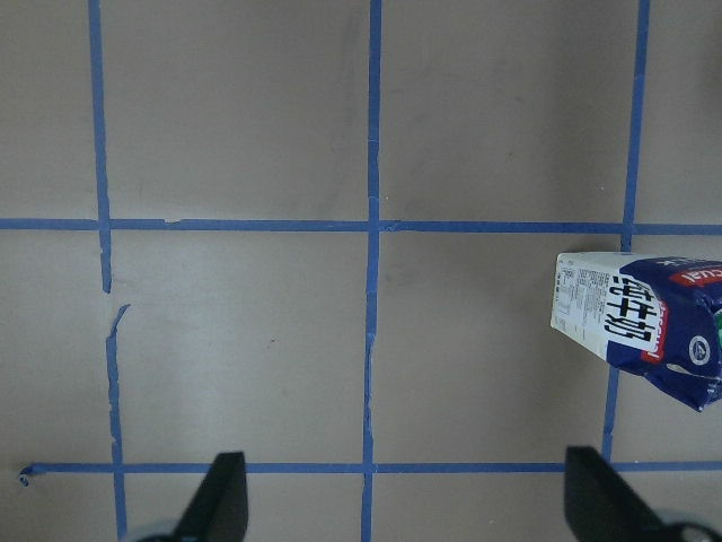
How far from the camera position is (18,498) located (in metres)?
0.519

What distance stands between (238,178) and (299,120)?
0.076 m

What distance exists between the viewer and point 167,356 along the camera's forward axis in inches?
19.69

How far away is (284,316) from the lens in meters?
0.497

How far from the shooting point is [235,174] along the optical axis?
0.475 meters

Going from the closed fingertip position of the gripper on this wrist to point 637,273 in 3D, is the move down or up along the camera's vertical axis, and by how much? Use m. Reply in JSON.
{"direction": "up", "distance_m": 0.056}

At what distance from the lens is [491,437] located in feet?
1.710

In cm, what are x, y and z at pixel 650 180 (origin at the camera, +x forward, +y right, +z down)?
(48.6, 26.6, -8.4)

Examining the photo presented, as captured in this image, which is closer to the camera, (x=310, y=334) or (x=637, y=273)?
(x=637, y=273)

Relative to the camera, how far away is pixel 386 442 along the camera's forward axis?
0.519m

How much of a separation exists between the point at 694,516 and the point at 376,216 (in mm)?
455

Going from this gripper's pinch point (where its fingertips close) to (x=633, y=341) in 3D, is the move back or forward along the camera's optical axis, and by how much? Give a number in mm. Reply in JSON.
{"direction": "forward", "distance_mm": 213}

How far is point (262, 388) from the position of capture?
0.508m

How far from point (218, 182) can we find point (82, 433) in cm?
27.9

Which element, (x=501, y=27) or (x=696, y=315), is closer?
(x=696, y=315)

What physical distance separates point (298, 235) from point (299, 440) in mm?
203

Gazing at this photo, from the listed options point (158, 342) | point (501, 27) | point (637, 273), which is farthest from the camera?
point (158, 342)

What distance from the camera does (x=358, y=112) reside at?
46.9 centimetres

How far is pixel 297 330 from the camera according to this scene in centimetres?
49.9

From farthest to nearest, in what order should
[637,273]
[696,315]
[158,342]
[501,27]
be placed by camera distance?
[158,342], [501,27], [637,273], [696,315]

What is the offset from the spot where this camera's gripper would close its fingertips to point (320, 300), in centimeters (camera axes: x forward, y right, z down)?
(33.5, -5.2, -2.9)

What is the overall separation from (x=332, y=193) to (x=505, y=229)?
6.49 inches

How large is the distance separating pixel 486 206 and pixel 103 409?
0.415 meters

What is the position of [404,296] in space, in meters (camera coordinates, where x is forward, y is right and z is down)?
(0.497, 0.039, 0.024)

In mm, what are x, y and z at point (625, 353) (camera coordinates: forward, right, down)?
(378, 189, 60)

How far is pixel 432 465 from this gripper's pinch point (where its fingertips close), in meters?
0.394

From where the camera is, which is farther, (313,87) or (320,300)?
(320,300)
